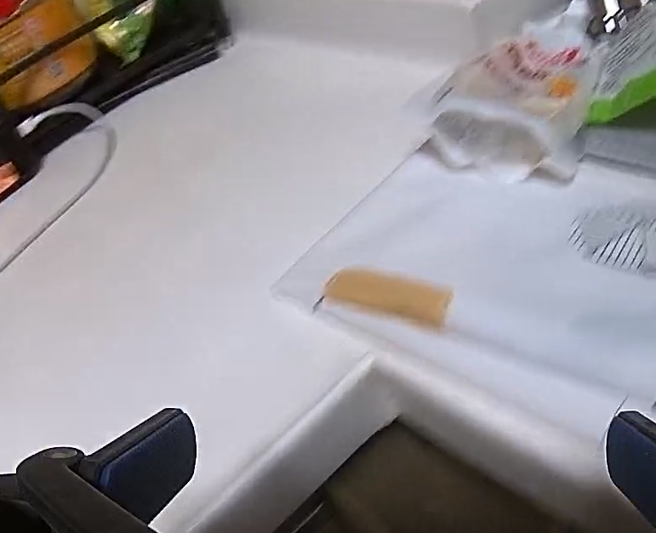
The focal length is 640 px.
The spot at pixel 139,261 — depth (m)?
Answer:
about 0.359 metres
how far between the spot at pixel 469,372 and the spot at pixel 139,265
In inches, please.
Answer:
about 8.2 inches
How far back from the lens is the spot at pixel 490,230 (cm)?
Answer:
about 27.7 centimetres
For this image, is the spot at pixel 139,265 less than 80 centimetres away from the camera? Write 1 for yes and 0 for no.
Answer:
1
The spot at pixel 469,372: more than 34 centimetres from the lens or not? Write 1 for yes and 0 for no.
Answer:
0
